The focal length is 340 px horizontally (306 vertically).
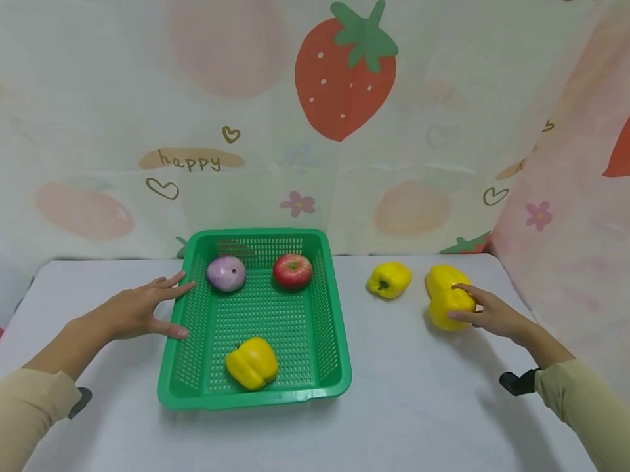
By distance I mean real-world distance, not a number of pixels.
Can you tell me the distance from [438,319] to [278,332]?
0.30m

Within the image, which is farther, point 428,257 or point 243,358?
point 428,257

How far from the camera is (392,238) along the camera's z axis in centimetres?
75.6

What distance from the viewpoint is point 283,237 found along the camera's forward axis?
2.257 ft

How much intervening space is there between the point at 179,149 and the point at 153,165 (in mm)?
55

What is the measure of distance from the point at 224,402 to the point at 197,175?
0.38 m

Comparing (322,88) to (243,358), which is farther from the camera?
(243,358)

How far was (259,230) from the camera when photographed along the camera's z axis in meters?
0.69

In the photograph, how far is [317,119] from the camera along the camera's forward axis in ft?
1.65

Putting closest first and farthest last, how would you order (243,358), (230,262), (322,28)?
(322,28), (243,358), (230,262)

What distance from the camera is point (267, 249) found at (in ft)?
2.29

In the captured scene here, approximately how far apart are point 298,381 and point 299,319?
0.413ft

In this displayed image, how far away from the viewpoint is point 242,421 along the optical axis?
1.707 feet

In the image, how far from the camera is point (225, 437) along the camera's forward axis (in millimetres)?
504

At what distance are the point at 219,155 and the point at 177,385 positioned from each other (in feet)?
1.25

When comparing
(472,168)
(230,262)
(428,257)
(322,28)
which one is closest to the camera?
(322,28)

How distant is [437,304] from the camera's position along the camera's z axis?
62.8 centimetres

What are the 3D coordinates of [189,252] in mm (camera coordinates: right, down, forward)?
(-231, 34, 624)

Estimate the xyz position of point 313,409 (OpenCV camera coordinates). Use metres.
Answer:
(-0.001, 0.312, 0.545)

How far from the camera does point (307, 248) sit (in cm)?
69.1

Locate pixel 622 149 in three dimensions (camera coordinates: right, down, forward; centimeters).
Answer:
(48.2, -15.0, 52.2)

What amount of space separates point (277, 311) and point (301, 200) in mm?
247
